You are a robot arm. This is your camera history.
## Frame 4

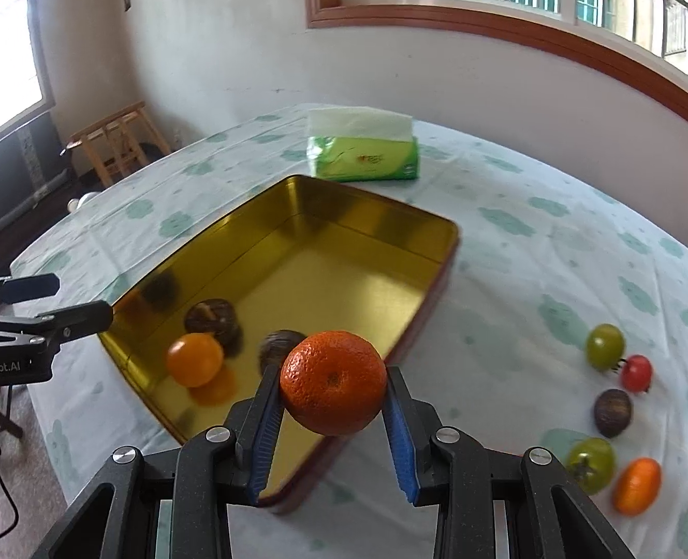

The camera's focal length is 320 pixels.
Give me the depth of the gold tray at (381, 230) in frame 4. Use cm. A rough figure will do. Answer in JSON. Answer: {"answer_cm": 29}
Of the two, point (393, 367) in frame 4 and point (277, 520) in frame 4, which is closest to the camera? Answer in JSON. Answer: {"answer": "point (393, 367) in frame 4"}
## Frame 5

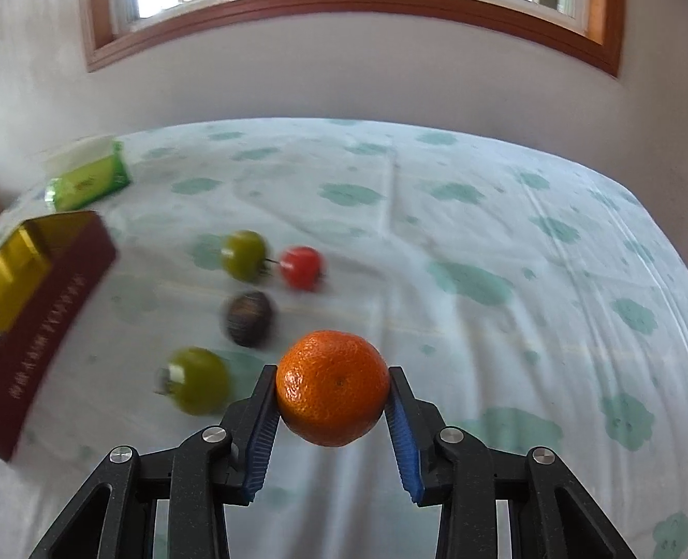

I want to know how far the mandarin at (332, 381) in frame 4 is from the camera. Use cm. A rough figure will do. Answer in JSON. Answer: {"answer_cm": 10}
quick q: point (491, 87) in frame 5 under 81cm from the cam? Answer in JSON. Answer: {"answer": true}
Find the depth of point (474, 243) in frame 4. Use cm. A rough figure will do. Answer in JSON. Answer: {"answer_cm": 30}
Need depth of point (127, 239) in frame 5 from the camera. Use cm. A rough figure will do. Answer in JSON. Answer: {"answer_cm": 27}
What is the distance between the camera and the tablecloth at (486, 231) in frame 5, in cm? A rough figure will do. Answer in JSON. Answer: {"answer_cm": 28}
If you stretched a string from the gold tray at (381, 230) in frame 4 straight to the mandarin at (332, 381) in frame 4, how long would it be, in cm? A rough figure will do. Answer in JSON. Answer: {"answer_cm": 21}
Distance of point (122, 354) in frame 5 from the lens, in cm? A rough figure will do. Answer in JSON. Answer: {"answer_cm": 18}
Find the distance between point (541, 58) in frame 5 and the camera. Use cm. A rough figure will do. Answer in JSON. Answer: {"answer_cm": 49}
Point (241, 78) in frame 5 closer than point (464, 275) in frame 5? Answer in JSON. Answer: {"answer": false}
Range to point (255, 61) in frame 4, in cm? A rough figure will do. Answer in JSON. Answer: {"answer_cm": 103}
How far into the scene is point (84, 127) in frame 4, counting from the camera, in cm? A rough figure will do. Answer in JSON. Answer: {"answer_cm": 178}
